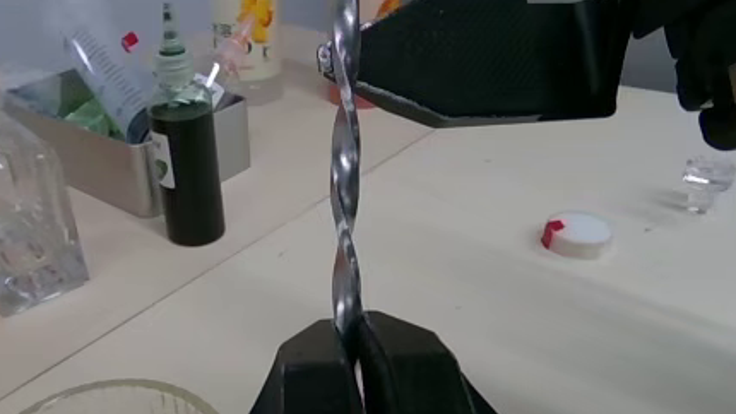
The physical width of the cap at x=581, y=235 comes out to 3.7 centimeters.
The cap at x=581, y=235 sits 39.8 centimeters from the camera.
